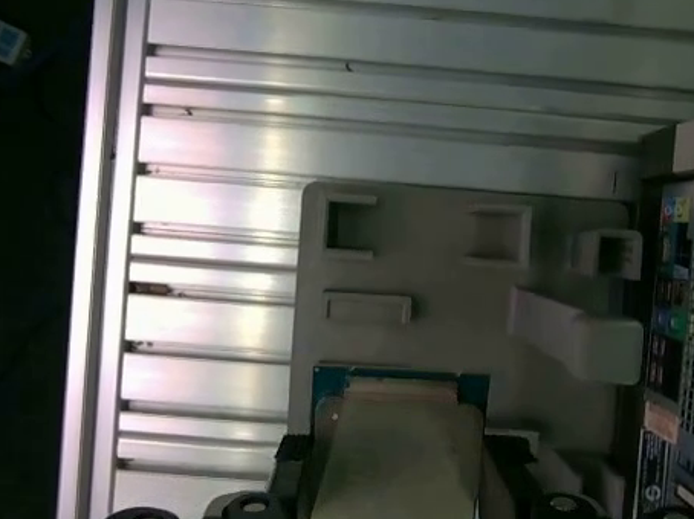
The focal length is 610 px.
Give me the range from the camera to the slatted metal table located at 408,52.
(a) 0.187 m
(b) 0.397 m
b
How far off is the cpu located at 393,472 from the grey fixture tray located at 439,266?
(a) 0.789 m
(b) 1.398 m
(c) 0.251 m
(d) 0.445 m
c
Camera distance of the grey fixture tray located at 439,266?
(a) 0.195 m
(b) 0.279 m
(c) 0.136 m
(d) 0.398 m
d
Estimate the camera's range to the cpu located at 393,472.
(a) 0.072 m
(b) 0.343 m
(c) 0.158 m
c
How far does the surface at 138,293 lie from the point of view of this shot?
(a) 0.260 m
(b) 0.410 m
b
